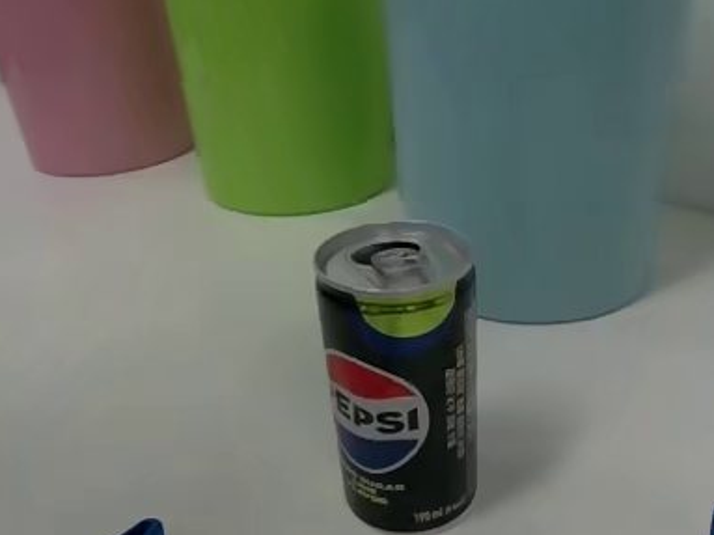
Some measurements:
Query: open gripper how much for the small black aluminum can at (398, 375)? Round it.
Result: Roughly 5 cm.
Query: Before I go further, how long is the small black aluminum can at (398, 375)? Round it.
Result: Roughly 11 cm.
Query: depth from camera for the small black aluminum can at (398, 375)
Round it.
Result: Roughly 23 cm.
Query: How far is the lime green bin at (274, 32) from me, looking through this camera? Round it.
Result: Roughly 47 cm.
